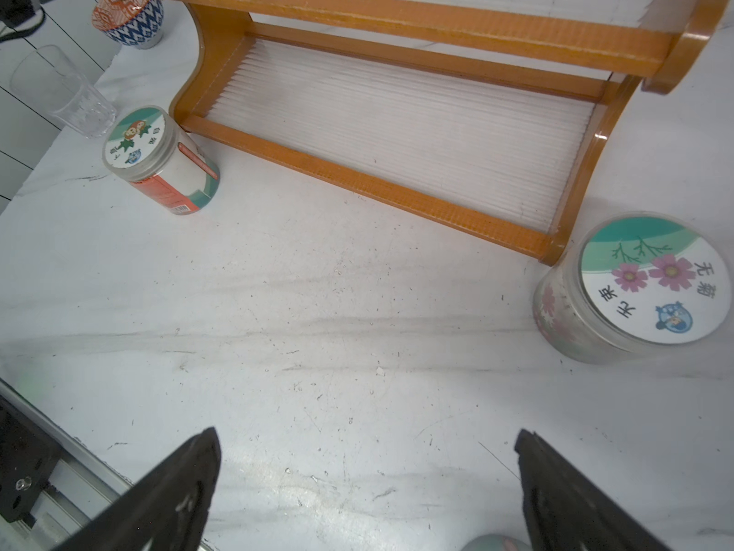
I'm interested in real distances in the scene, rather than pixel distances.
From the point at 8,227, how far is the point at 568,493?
2.368 feet

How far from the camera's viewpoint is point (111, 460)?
311mm

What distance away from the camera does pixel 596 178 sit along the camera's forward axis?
0.981ft

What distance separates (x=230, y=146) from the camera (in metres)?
0.418

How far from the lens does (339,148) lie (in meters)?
0.376

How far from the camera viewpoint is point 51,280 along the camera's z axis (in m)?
0.409

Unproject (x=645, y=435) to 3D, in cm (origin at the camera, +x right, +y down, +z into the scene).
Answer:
(20.7, 11.0, 23.1)

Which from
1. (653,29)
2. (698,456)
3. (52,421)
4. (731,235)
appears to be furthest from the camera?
(52,421)

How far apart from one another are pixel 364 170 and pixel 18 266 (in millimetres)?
507

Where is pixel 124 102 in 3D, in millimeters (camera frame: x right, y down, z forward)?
(-400, -266, 504)

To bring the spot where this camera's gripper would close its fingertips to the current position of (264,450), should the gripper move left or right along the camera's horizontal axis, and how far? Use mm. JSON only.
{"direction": "left", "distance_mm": 94}

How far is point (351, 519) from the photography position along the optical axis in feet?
0.827

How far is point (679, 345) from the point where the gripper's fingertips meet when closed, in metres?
0.192

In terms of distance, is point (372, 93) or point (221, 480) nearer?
point (221, 480)

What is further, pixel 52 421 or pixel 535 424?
pixel 52 421

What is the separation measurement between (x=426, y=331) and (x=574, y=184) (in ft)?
0.568

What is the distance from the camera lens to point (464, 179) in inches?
12.90

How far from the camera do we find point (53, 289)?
402 mm

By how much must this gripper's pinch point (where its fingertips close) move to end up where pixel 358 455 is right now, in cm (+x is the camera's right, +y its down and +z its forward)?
(-0.8, 9.4, 17.0)

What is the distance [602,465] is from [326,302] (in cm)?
25.6

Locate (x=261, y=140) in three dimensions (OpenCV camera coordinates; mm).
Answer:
(-132, -157, 384)

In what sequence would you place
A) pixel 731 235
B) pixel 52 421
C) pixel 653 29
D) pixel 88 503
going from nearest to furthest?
pixel 653 29, pixel 731 235, pixel 88 503, pixel 52 421

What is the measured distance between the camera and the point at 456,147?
13.45 inches

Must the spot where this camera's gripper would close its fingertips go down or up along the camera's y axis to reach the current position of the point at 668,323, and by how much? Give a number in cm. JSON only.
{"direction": "up", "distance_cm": 2.6}

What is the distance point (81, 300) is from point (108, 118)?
287 mm

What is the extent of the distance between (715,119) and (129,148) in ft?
1.917

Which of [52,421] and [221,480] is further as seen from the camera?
[52,421]
